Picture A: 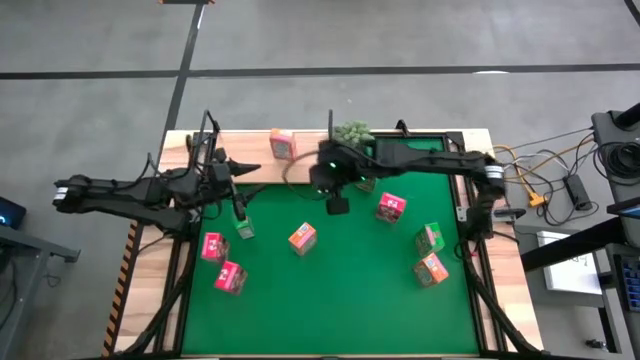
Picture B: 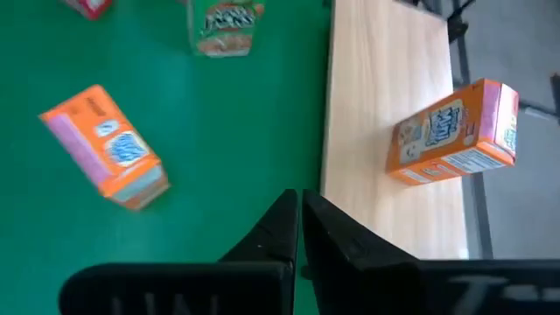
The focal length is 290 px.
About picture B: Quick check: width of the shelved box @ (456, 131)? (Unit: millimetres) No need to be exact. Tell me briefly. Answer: Best guess: 81 mm.
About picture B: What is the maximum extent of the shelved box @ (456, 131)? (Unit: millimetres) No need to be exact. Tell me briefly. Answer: 126 mm end to end.
